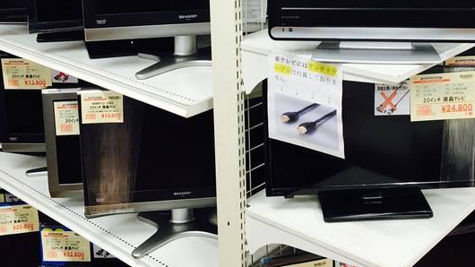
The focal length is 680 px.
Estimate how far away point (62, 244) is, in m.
2.08
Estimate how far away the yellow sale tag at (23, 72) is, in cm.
211.0
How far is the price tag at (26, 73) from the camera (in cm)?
211.0
